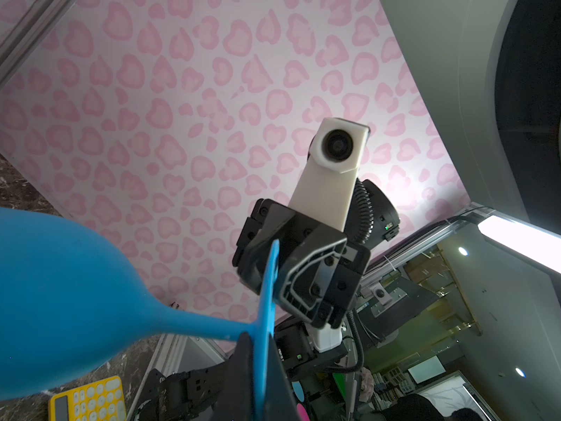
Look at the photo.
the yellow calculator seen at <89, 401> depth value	15.8 inches.
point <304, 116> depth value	25.2 inches.
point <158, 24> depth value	20.7 inches.
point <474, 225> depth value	27.2 inches.
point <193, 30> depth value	21.2 inches.
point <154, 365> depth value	22.4 inches.
